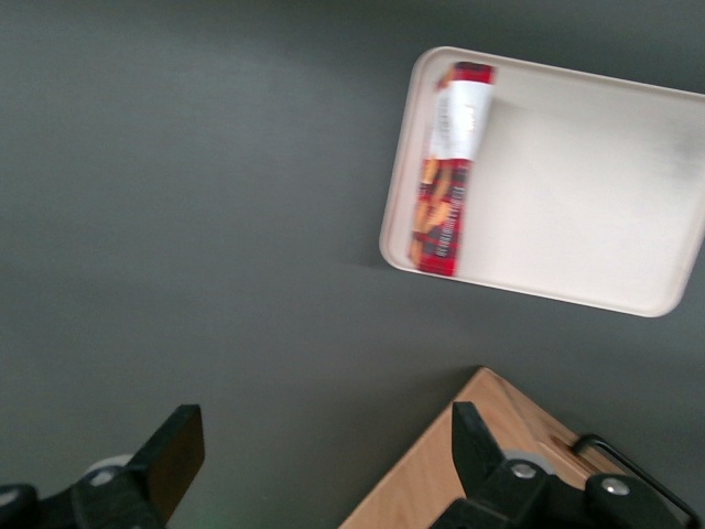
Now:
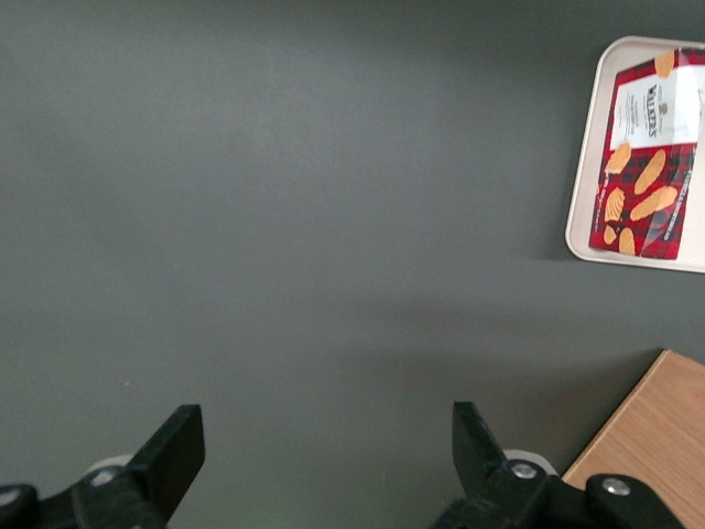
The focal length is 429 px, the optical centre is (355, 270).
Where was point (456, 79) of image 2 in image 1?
[275, 74]
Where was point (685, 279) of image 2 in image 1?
[503, 299]
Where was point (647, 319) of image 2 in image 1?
[463, 335]
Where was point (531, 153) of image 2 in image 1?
[349, 156]
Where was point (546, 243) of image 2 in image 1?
[363, 249]
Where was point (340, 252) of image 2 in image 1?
[159, 239]
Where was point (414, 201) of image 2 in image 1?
[232, 194]
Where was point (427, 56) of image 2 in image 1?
[247, 48]
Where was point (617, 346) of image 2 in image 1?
[433, 360]
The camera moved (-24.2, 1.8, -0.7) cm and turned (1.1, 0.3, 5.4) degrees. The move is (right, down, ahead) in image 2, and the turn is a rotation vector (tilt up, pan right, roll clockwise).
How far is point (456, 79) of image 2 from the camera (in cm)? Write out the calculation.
In image 1: (275, 74)
Lens distortion: small
Without the rotation = (275, 74) rotated by (-1.1, -0.3, -5.4) degrees = (256, 92)
Parallax in x = 256 - 456 = -200 px
Pixels from centre = 256 - 355 = -99 px
Depth = (focal length * move right - pixels from centre * move ahead) / parallax = (429 * (-24.2) - (-99) * (-0.7)) / (-200) = (-10381.8 - 69.3) / (-200) = -10451.1 / (-200) = 52.3 cm
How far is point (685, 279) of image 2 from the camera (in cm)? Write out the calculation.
In image 1: (503, 299)
Lens distortion: small
Without the rotation = (503, 299) rotated by (-1.1, -0.3, -5.4) degrees = (503, 293)
Parallax in x = 503 - 685 = -182 px
Pixels from centre = 503 - 355 = 148 px
Depth = (focal length * move right - pixels from centre * move ahead) / parallax = (429 * (-24.2) - 148 * (-0.7)) / (-182) = (-10381.8 - (-103.6)) / (-182) = -10278.2 / (-182) = 56.5 cm
